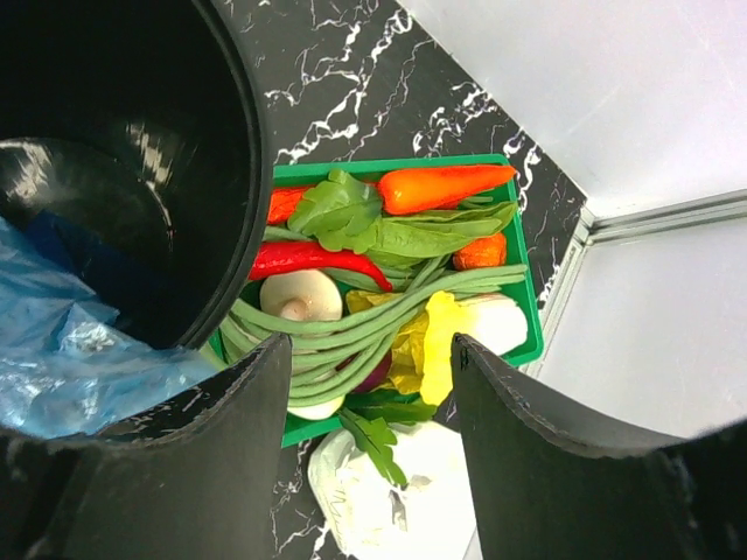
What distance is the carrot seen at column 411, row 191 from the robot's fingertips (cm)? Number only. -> 33.0
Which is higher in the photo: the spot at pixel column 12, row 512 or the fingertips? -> the fingertips
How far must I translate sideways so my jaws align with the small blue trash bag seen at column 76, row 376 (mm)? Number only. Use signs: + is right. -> -89
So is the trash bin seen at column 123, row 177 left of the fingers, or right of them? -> left
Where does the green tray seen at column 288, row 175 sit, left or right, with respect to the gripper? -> left
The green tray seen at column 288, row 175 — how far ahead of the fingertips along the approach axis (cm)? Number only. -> 26.3
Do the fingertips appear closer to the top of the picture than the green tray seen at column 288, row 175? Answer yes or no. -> no
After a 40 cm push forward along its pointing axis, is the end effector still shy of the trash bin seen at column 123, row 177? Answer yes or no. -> no
